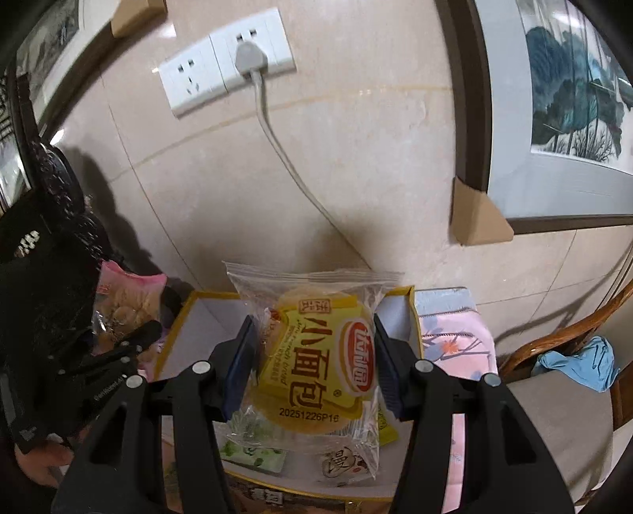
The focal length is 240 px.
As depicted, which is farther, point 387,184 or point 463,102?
point 387,184

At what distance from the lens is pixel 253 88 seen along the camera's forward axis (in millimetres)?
226

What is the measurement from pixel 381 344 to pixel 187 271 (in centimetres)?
46.5

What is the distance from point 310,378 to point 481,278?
16.93 inches

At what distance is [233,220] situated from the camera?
1.178 ft

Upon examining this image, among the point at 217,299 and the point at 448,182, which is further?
the point at 217,299

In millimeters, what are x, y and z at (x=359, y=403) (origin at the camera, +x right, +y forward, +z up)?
(18, 82, -56)

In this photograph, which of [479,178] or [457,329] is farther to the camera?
[457,329]

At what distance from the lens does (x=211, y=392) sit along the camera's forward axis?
65mm

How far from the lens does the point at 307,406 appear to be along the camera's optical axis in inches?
3.14

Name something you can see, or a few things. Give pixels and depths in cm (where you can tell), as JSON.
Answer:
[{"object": "pink cracker bag", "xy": [127, 301], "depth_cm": 16.2}, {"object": "yellow bread packet", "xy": [317, 364], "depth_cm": 8.6}, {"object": "blue cloth", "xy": [578, 364]}, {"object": "wooden chair", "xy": [554, 395]}, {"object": "pink flowered cloth", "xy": [455, 336], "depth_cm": 32.0}]

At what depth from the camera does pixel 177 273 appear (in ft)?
1.539

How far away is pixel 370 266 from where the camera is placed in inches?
15.26

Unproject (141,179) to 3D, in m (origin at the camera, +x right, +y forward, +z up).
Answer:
(-0.292, 0.319, 0.134)

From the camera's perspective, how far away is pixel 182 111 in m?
0.242

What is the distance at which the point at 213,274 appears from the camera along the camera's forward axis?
451 mm

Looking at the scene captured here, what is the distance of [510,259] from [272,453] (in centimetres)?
49.0

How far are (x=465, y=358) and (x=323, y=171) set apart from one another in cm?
33.4
